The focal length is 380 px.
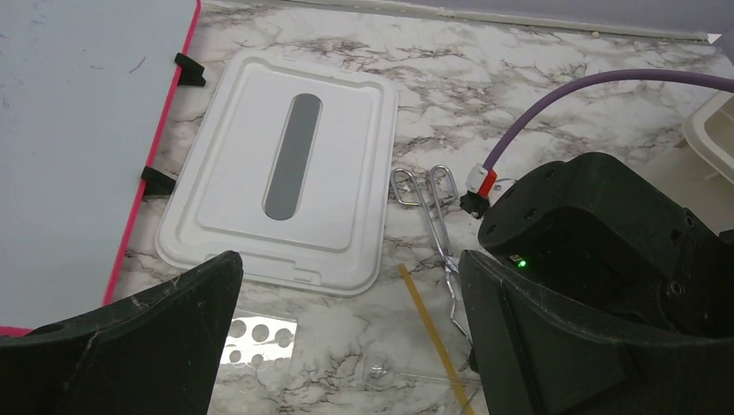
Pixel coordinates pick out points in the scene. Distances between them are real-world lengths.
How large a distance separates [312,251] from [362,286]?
5.9 cm

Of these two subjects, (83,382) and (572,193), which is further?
(572,193)

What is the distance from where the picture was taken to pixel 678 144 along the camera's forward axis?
0.357m

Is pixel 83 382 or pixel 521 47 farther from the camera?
pixel 521 47

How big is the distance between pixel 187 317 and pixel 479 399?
0.319 metres

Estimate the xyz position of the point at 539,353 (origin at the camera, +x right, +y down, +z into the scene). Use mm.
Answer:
(38, 32, 84)

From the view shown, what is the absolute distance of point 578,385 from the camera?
2.72 inches

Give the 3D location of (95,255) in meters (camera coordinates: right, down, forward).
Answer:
(-0.230, 0.036, 0.310)

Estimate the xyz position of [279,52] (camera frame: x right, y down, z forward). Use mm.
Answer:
(-121, -212, 494)

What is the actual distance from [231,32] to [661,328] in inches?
21.42

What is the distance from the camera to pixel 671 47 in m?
0.657

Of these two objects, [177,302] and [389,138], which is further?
[389,138]

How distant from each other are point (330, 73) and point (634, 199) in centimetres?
39.4

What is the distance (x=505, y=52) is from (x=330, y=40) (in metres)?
0.271

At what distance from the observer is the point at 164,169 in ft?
1.287

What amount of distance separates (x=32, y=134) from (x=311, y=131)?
242 millimetres

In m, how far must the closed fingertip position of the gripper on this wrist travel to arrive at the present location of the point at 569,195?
0.094

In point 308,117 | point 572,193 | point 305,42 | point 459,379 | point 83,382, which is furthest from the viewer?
point 305,42

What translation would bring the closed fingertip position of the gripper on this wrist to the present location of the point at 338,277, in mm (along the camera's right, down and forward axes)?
(-24, 44, 208)

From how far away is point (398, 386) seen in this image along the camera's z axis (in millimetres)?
337

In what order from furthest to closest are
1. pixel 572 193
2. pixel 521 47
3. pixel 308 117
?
pixel 521 47 > pixel 308 117 > pixel 572 193

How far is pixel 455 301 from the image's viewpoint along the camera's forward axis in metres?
0.381

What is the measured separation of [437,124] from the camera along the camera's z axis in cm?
48.4

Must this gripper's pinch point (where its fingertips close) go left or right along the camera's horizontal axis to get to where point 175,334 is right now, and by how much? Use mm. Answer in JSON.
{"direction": "left", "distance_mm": 43}

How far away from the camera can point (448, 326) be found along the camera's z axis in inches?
14.52

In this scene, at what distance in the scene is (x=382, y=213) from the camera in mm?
398

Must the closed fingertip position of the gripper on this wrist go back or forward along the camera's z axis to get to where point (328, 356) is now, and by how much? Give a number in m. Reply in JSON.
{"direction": "forward", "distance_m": 0.189}
